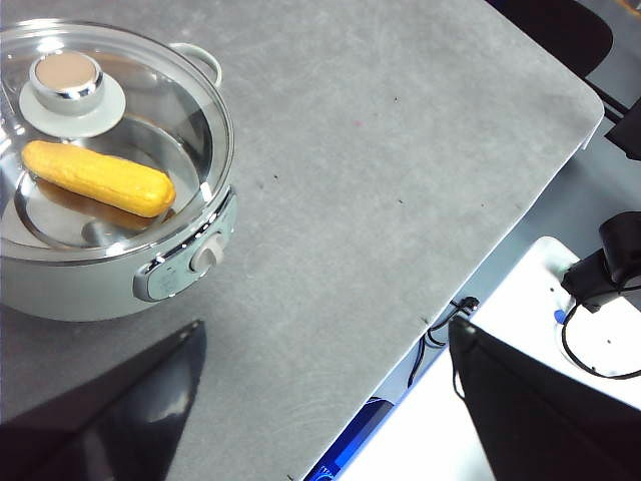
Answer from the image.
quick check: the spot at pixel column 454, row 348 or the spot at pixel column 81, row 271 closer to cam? spot at pixel column 454, row 348
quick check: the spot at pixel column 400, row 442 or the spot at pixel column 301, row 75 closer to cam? spot at pixel column 400, row 442
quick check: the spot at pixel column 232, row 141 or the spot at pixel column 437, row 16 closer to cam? spot at pixel column 232, row 141
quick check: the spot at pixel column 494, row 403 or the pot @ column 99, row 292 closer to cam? spot at pixel column 494, row 403
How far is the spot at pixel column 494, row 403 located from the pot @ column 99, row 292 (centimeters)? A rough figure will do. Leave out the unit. 33
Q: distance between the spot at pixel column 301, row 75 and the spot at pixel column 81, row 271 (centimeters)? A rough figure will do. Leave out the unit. 44
